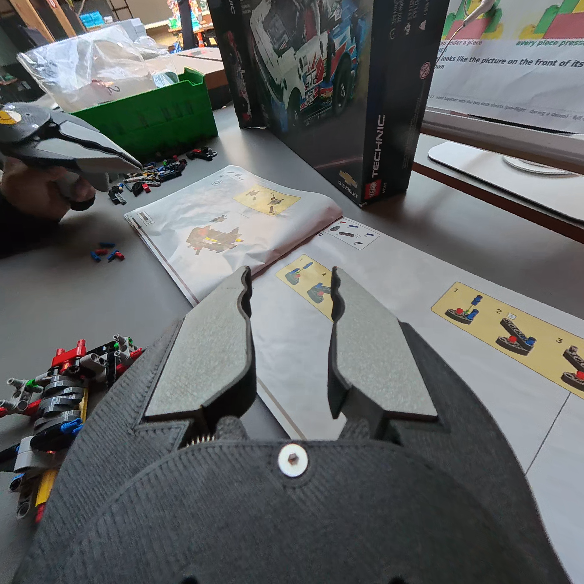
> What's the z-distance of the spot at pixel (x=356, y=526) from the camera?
About 4.1 cm
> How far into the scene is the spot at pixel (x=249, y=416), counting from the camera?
About 16.4 cm
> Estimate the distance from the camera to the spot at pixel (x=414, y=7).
About 18.3 cm
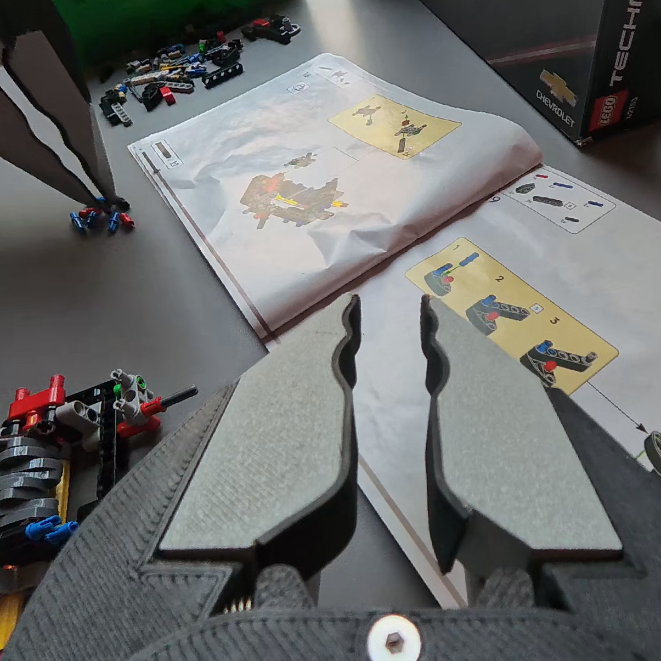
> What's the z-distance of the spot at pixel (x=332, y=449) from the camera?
About 8.0 cm
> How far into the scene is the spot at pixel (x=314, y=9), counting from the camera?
About 49.5 cm
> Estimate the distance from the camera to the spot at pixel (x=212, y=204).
About 30.1 cm
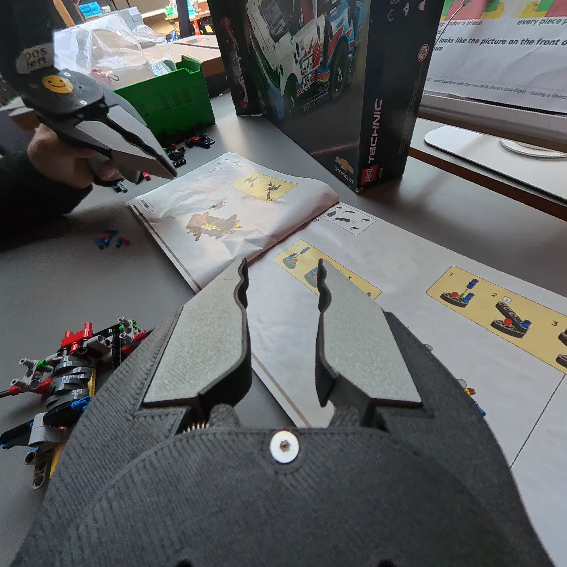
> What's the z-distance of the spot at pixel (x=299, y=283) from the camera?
About 21.4 cm
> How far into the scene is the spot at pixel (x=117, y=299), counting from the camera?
About 24.7 cm
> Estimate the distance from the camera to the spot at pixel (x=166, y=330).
About 8.4 cm
